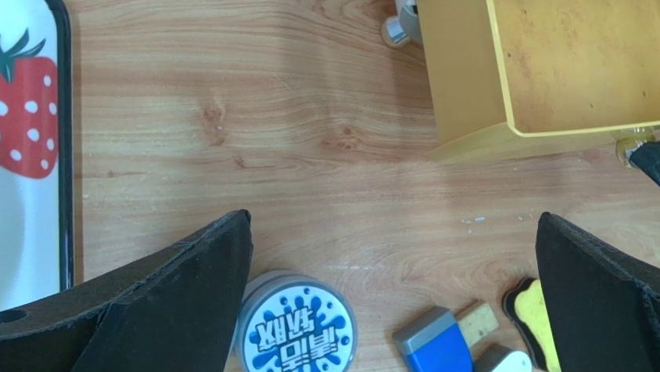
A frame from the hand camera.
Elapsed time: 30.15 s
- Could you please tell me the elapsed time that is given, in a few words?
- 30.15 seconds
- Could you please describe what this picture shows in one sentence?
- A gripper's two dark jaws reach over a wood-grain surface with a strawberry-patterned tray, a yellowish open container, a round container with a blue and white lid, and a few small items near the bottom.
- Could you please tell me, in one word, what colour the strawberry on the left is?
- Red
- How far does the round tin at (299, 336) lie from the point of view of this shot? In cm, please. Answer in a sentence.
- Along the camera's viewing axis, the round tin at (299, 336) is 27.8 centimetres out.
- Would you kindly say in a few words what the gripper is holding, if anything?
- Nothing, it appears empty.
